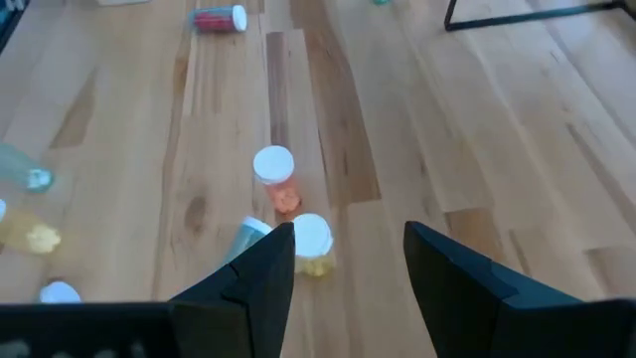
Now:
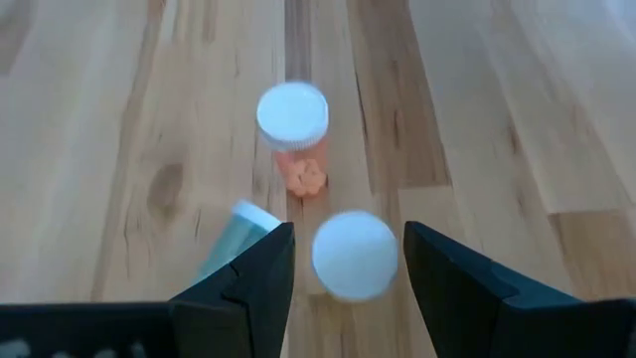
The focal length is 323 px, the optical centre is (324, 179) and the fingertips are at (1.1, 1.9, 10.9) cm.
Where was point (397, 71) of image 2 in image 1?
[346, 126]
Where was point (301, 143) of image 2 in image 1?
[279, 180]
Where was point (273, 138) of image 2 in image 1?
[264, 178]
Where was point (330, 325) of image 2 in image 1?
[306, 292]
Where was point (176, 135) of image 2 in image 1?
[199, 179]
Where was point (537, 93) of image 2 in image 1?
[438, 133]
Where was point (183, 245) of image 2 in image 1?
[208, 250]
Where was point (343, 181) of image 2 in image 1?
[311, 201]
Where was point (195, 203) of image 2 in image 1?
[215, 222]
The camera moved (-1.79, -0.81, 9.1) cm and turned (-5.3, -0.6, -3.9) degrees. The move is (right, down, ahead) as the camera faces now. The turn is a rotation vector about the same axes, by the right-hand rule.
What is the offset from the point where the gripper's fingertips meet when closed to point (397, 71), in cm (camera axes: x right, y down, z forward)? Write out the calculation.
Same point in image 1: (346, 126)
Lens distortion: small
Without the rotation = (346, 126) rotated by (5.3, 0.6, 3.9) degrees = (355, 97)
Parallax in x = 355 - 397 = -42 px
Pixels from centre = 355 - 324 = 31 px
Depth = (focal length * move right - pixels from centre * move ahead) / parallax = (323 * (-1.79) - 31 * 9.1) / (-42) = (-578.17 - 282.1) / (-42) = -860.27 / (-42) = 20.5 cm
Right of the camera = (x - centre x) * depth / focal length = (397 - 324) * 20.5 / 323 = 4.6 cm
Down from the camera = (y - centre y) * depth / focal length = (71 - 179) * 20.5 / 323 = -6.9 cm
From the fingertips = (right, down, depth) - fingertips = (4.6, -6.9, 20.5) - (1.1, 1.9, 10.9) = (3.5, -8.8, 9.6) cm
Would closing now pinch that exact spot? no
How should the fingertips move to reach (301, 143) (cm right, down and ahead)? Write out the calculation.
Same point in image 1: (279, 180)
Lens distortion: small
Without the rotation = (279, 180) rotated by (5.3, 0.6, 3.9) degrees = (283, 147)
Parallax in x = 283 - 301 = -18 px
Pixels from centre = 283 - 324 = -41 px
Depth = (focal length * move right - pixels from centre * move ahead) / parallax = (323 * (-1.79) - (-41) * 9.1) / (-18) = (-578.17 - (-373.1)) / (-18) = -205.07 / (-18) = 11.4 cm
Right of the camera = (x - centre x) * depth / focal length = (301 - 324) * 11.4 / 323 = -0.8 cm
Down from the camera = (y - centre y) * depth / focal length = (143 - 179) * 11.4 / 323 = -1.3 cm
From the fingertips = (right, down, depth) - fingertips = (-0.8, -1.3, 11.4) - (1.1, 1.9, 10.9) = (-1.9, -3.2, 0.5) cm
Would closing now pinch that exact spot? no
